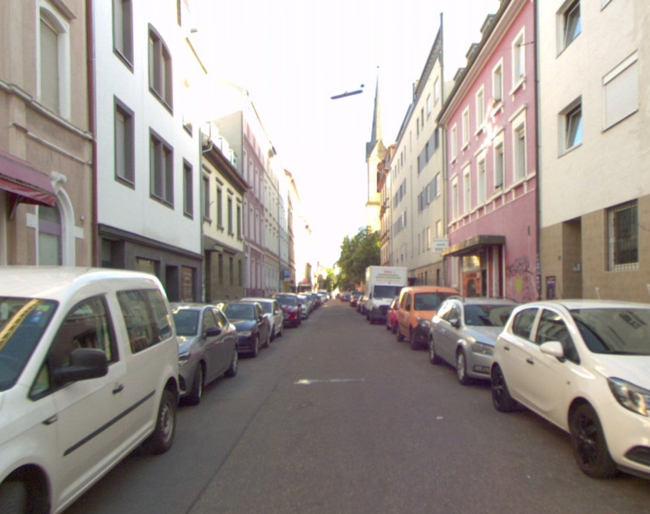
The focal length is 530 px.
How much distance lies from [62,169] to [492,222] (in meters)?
14.7

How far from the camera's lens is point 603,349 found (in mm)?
6553

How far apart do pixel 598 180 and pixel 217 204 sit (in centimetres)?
1849

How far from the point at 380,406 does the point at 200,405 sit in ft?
9.22

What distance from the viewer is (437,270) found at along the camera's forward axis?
32129 mm

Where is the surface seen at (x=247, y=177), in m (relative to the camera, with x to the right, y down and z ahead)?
(-5.00, -5.11, 36.11)

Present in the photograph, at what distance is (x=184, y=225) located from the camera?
20.8 m

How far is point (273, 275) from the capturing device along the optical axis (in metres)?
48.6

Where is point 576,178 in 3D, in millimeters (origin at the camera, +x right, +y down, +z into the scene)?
(6437, -1977, 13367)

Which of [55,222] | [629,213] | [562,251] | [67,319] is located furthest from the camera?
[562,251]

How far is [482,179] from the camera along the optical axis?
22701 mm

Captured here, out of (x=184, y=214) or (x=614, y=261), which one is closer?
(x=614, y=261)

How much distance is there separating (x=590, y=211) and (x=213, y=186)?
17820 millimetres

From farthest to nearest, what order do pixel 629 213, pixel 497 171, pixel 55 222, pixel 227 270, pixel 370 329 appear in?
pixel 227 270 > pixel 370 329 > pixel 497 171 > pixel 55 222 > pixel 629 213

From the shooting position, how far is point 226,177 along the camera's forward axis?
1141 inches

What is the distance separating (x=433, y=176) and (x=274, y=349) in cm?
2057

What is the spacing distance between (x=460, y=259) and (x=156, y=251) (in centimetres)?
1477

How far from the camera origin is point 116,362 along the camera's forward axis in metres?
4.30

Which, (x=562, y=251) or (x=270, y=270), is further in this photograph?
(x=270, y=270)

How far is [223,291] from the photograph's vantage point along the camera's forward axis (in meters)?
27.3

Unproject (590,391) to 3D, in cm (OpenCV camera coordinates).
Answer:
(224, 113, 427)

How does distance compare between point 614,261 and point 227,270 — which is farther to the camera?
point 227,270

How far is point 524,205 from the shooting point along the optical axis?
16.9 meters
